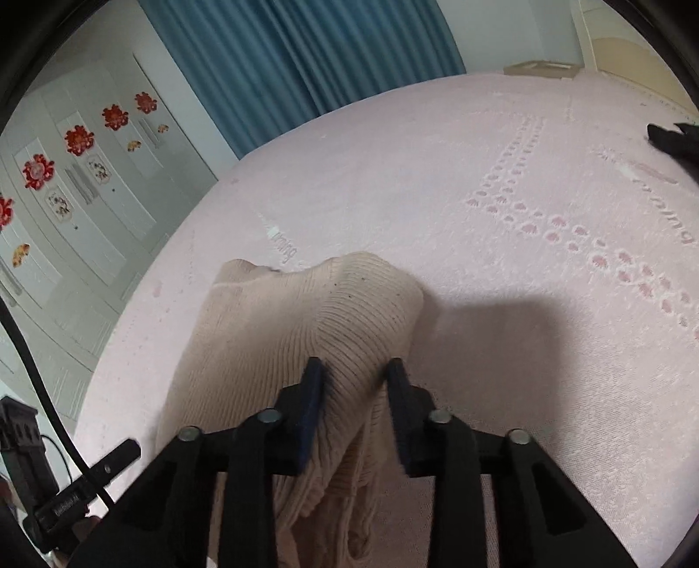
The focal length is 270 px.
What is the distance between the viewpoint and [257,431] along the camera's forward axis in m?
0.07

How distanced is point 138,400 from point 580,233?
1.964 ft

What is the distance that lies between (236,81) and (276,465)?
2.27 m

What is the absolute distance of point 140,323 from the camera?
1.530ft

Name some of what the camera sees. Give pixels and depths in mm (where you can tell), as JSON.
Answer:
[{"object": "beige ribbed knit garment", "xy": [306, 315]}, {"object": "grey wardrobe", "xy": [66, 175]}, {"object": "pink bed sheet", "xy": [524, 219], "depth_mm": 221}]

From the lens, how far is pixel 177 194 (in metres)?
1.66

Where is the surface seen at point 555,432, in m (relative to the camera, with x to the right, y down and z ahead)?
(0.118, 0.080, 0.111)

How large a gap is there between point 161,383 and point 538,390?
16.56 inches

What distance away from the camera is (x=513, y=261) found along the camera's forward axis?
0.20 m

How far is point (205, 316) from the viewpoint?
276 millimetres

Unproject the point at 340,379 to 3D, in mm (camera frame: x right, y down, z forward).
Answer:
(-7, 38, 122)

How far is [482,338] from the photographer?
0.565 ft

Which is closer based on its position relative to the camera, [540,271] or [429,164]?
[540,271]

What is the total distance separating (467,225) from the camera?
0.815ft

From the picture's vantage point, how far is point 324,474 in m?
0.10

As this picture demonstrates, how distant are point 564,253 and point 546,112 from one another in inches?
18.24

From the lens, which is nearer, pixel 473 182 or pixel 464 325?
pixel 464 325

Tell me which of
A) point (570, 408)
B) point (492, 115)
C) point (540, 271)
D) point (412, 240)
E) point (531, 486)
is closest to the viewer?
point (531, 486)
